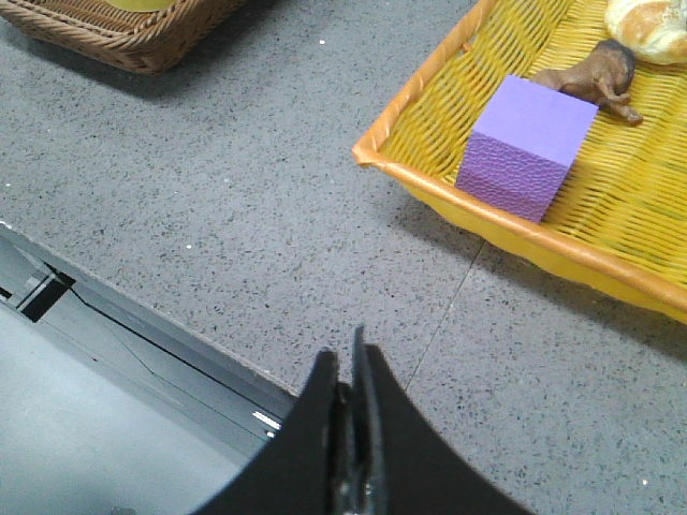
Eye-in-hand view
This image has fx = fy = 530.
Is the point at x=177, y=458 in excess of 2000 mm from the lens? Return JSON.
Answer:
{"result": false}
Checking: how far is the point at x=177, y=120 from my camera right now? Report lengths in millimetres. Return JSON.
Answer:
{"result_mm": 440}
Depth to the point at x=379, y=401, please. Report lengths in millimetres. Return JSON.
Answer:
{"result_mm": 88}
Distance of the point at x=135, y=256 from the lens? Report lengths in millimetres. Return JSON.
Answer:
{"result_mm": 366}
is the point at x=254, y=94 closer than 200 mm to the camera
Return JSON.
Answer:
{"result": false}
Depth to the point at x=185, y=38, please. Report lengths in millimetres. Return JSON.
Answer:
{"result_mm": 448}
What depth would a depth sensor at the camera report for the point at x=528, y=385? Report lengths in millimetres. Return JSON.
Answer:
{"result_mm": 304}
